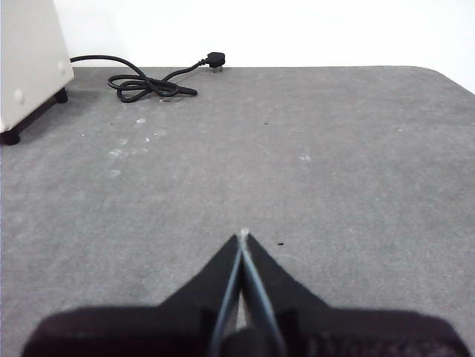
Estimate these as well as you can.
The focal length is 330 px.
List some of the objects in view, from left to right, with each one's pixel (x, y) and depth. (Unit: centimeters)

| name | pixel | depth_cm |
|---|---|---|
| white metal appliance | [35, 66] | 45.4 |
| black power cord | [121, 83] | 55.9 |

